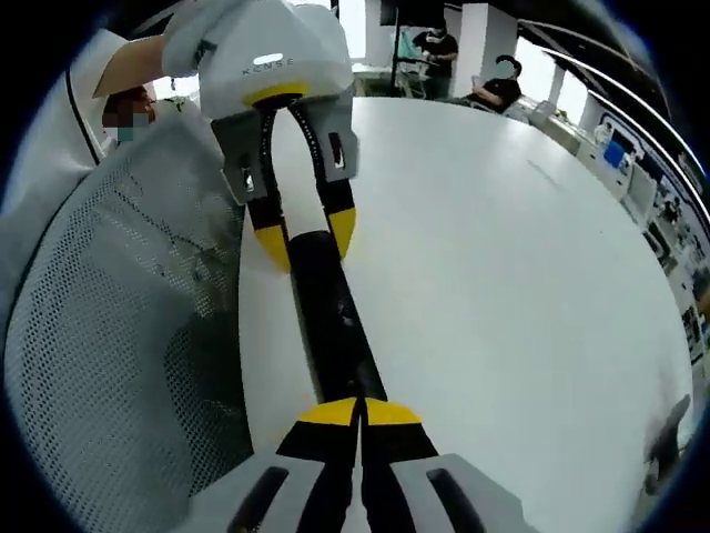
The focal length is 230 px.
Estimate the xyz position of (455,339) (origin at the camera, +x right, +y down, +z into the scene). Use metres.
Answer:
(0.073, 0.039, 0.160)

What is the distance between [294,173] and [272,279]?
0.562ft

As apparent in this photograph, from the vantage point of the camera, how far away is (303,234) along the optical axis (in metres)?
0.210

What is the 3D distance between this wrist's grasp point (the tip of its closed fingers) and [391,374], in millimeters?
23

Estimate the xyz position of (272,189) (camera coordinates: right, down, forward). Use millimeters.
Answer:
(-59, -67, 146)

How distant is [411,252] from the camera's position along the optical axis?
8.05 inches

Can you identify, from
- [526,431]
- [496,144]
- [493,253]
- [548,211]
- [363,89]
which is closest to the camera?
[526,431]

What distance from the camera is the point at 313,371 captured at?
148mm

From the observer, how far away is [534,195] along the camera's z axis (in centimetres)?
28.2

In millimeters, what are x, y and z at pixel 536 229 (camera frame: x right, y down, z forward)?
(234, -75, 234)

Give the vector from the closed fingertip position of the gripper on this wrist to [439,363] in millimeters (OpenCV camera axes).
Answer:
(47, -1, 23)

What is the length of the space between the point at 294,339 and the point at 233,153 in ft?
0.440

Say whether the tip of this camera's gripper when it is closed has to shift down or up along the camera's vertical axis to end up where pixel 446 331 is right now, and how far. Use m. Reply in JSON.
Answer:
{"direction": "up", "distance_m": 0.022}

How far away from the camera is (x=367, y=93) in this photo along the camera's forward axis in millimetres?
1787

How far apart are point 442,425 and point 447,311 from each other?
87 millimetres

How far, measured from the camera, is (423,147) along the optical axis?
33.6 centimetres

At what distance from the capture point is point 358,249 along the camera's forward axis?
20.6 cm

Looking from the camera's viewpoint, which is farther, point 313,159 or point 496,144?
point 496,144

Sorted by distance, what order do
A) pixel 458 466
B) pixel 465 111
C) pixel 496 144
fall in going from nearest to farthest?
pixel 458 466 → pixel 496 144 → pixel 465 111

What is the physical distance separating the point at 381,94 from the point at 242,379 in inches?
96.74

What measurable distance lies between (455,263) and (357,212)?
109 millimetres

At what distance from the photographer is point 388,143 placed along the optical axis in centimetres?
33.6

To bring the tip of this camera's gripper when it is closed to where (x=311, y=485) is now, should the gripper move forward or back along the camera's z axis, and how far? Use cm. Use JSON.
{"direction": "back", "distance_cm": 8.4}

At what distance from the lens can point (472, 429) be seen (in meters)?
0.124

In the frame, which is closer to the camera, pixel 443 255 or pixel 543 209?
pixel 443 255

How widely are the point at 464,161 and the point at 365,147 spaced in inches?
6.44

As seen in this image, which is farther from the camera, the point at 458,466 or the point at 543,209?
the point at 543,209
